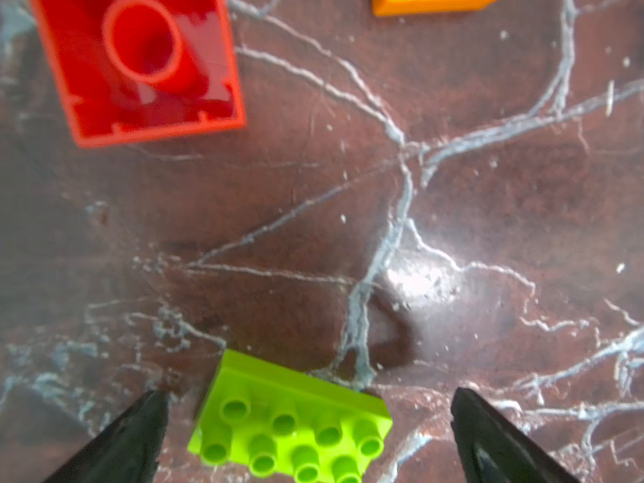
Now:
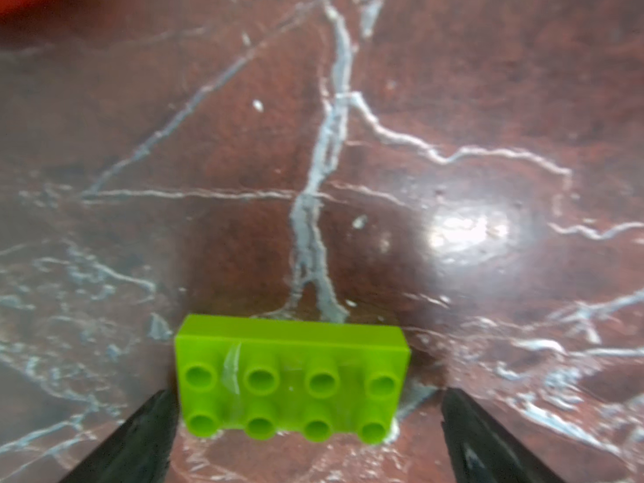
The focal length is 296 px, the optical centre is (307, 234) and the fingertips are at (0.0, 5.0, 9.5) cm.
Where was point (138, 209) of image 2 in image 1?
[231, 280]
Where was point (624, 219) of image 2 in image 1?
[564, 318]
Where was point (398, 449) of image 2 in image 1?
out of view
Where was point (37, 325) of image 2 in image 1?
[105, 372]
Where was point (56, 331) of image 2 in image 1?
[122, 379]
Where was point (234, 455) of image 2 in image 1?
out of view
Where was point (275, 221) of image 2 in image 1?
[337, 300]
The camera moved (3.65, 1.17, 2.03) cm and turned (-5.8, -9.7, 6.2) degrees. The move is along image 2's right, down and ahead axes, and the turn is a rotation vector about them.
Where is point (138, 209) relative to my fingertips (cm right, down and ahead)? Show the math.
Match in image 1: (231, 280)
Lens distortion: small
With the camera's turn undone = (231, 280) rotated by (5.8, 9.7, -6.2) degrees = (287, 254)
Shift in x = 287 − 138 = 149 px
Pixels from centre = 287 − 307 = -20 px
Depth = (focal length × move right − pixels from centre × move ahead) ÷ shift = (296 × 3.65 − (-20) × 2.03) ÷ 149 = (1080.4 − (-40.6)) ÷ 149 = 1121 ÷ 149 = 7.5 cm
Right of the camera = (x − centre x) × depth ÷ focal length = (138 − 307) × 7.5 ÷ 296 = -4.3 cm
Down from the camera = (y − centre y) × depth ÷ focal length = (209 − 234) × 7.5 ÷ 296 = -0.6 cm
From the fingertips = (right, down, depth) − fingertips = (-4.3, -0.6, 7.5) − (0.0, 5.0, 9.5) = (-4.3, -5.6, -2.0) cm
Between the fingers? no
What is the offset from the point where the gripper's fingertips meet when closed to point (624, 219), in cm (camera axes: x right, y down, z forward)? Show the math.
Match in image 1: (564, 318)
Lens distortion: small, but non-square pixels can throw off triangulation
Depth by eye ≈ 7.9 cm
Right of the camera = (x − centre x) × depth ÷ focal length = (624 − 307) × 7.9 ÷ 296 = 8.5 cm
Down from the camera = (y − centre y) × depth ÷ focal length = (219 − 234) × 7.9 ÷ 296 = -0.4 cm
From the fingertips = (right, down, depth) − fingertips = (8.5, -0.4, 7.9) − (0.0, 5.0, 9.5) = (8.5, -5.4, -1.6) cm
Between the fingers? no
